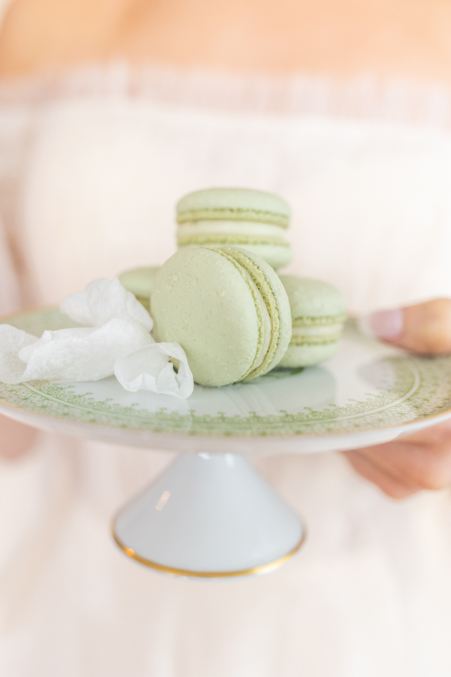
gripper aperture needed for the green macaron near x=222, y=313? Give it in cm.
4.8 centimeters or so.
